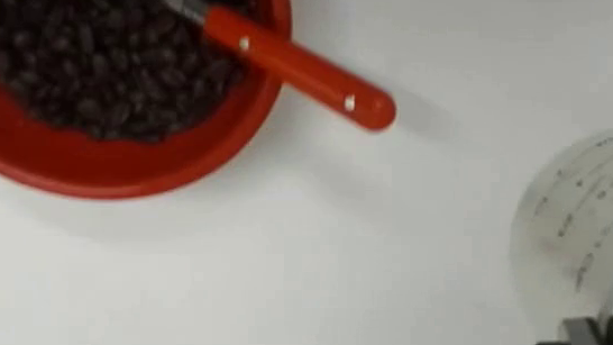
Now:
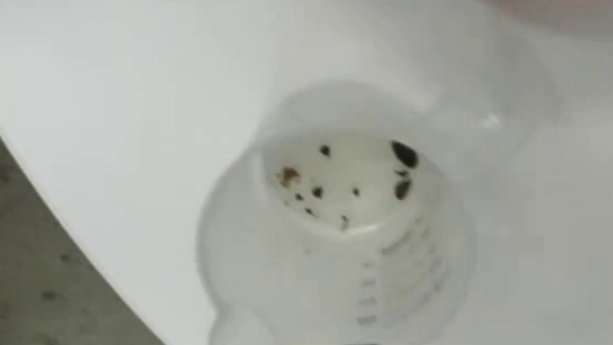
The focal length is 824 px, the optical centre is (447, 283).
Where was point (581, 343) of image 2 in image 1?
out of view
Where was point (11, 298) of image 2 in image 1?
out of view
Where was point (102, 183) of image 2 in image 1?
out of view
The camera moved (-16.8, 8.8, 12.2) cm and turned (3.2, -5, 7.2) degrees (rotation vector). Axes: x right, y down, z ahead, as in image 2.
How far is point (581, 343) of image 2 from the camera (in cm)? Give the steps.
Same point in image 1: out of view, so can't triangulate
Depth ≈ 37.4 cm
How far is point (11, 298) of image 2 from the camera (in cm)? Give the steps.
Same point in image 1: out of view, so can't triangulate
Depth ≈ 114.8 cm
